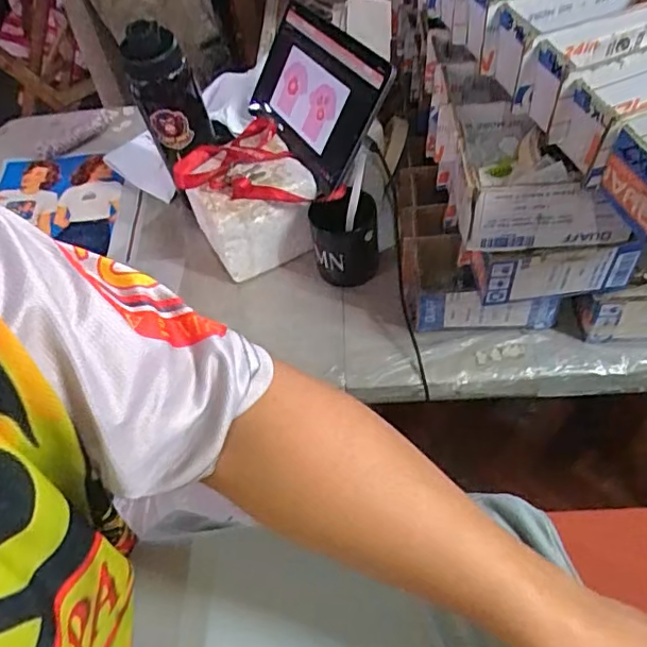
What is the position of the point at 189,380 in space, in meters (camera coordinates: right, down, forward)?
(-0.065, 0.028, 0.291)

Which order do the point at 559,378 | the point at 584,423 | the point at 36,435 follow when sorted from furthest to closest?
the point at 584,423 > the point at 559,378 > the point at 36,435

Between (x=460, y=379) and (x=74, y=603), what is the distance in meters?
0.459

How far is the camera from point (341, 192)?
2.389ft

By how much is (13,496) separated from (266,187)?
20.58 inches

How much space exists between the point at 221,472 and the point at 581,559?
0.263 meters

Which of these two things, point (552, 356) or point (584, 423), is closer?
point (552, 356)

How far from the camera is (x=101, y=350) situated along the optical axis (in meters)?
0.260

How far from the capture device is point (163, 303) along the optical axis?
0.972ft

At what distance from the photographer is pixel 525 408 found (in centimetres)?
142.6

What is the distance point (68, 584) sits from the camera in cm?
28.3

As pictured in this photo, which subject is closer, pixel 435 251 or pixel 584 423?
pixel 435 251

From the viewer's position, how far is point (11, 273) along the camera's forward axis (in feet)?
0.767

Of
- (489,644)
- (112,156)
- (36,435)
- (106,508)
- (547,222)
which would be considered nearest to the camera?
(36,435)

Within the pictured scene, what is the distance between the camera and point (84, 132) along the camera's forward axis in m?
1.003

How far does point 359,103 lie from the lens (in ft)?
2.255

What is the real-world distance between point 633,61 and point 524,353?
1.053 feet

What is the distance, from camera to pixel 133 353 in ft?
0.879

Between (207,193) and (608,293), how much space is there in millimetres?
461

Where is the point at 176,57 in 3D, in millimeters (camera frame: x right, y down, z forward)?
(-172, -311, 685)

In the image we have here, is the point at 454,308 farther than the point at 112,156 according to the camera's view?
No

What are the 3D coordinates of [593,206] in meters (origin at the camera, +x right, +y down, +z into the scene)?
(0.238, -0.103, 0.513)

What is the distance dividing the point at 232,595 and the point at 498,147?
47.2 cm
